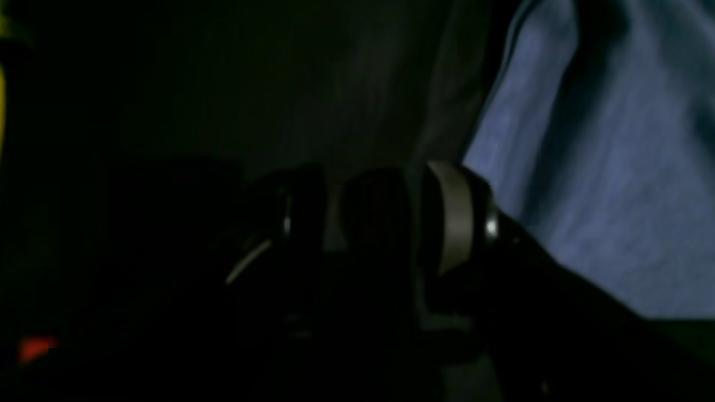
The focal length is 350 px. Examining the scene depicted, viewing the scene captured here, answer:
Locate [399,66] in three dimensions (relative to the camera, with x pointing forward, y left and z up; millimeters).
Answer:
(155, -19, 60)

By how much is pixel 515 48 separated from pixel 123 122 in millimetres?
168

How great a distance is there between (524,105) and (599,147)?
40mm

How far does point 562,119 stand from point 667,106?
0.209 ft

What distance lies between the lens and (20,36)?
126mm

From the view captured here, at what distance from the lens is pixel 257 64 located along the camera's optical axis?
148 mm

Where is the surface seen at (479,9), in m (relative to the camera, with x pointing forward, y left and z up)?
(0.167, -0.059, 0.093)

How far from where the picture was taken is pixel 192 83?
142mm

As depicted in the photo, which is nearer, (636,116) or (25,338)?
(25,338)

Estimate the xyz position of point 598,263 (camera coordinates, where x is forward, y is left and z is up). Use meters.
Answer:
(0.143, -0.105, -0.027)

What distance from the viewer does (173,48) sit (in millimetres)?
145

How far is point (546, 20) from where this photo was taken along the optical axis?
0.167 meters

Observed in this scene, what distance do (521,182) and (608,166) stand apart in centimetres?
4.6

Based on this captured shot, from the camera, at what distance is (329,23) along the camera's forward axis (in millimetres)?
156

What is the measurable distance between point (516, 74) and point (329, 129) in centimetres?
9.1

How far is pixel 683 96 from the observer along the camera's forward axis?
6.60 inches

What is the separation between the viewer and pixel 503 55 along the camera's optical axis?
160mm

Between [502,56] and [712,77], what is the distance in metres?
0.123

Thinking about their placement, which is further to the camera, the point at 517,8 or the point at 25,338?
the point at 517,8

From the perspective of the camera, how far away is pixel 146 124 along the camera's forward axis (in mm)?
136
